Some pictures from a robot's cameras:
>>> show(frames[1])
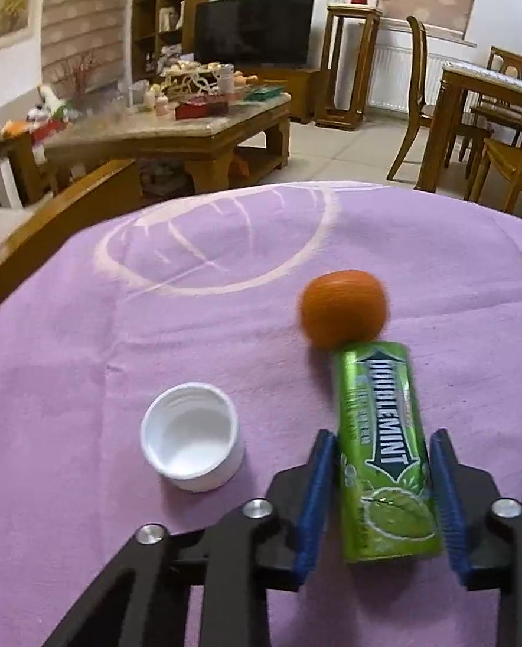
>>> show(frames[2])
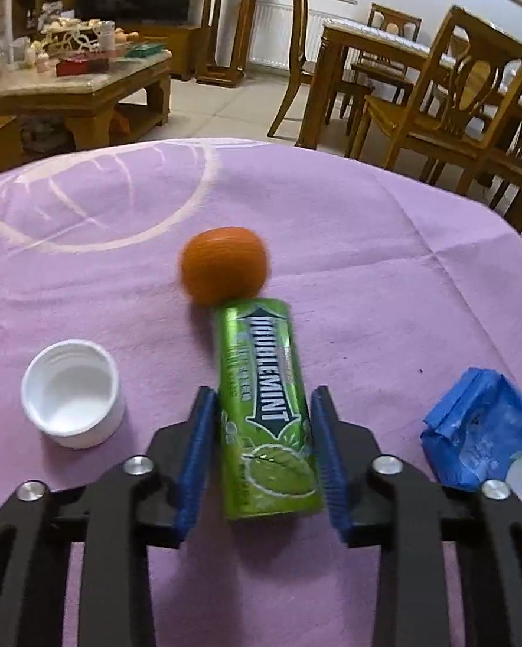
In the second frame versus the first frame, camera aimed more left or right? Right.
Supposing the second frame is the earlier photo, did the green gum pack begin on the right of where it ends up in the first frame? No.
